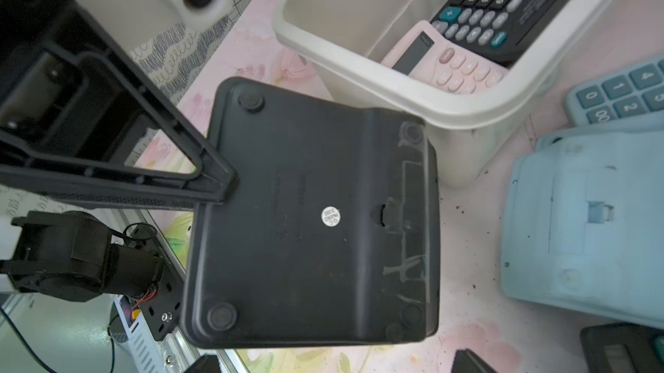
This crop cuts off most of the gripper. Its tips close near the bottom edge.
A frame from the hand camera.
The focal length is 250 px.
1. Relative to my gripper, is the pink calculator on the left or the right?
Right
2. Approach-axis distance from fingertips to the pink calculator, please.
About 265 millimetres
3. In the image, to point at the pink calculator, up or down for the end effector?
Up
